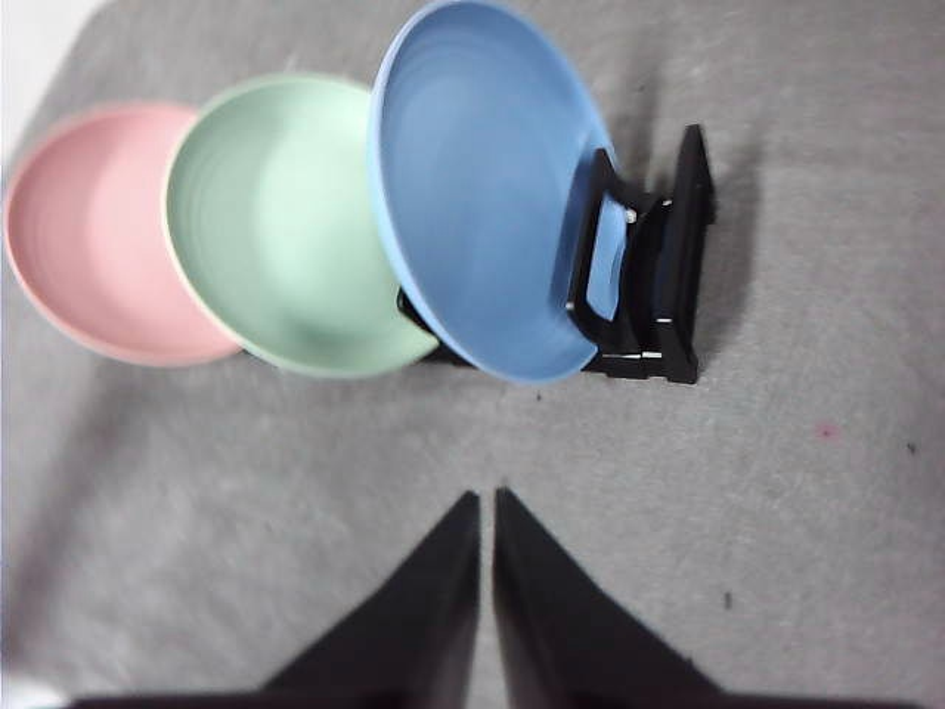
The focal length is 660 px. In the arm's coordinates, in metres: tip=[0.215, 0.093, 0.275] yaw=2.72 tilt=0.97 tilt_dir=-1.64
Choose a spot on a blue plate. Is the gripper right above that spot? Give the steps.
Blue plate: at (480, 183)
Spot straight below the gripper: (715, 650)
Offset right in the image ≈ -0.070 m
Offset up in the image ≈ 0.225 m
Image right, in the arm's axes = (cos(yaw), sin(yaw)) = (cos(2.72), sin(2.72)) = (-0.912, 0.409)
Image up, in the arm's axes = (-sin(yaw), cos(yaw)) = (-0.409, -0.912)
Move = offset right × image right + offset up × image up = -0.070 × (-0.912, 0.409) + 0.225 × (-0.409, -0.912) = (-0.028, -0.234) m
Goal = tip + move = (0.215, 0.093) + (-0.028, -0.234) = (0.187, -0.141) m
Distance to move = √((-0.028)² + (-0.234)²) = 0.236 m
Lined up (within 0.02 m)? 0.236 ≥ 0.02, so no
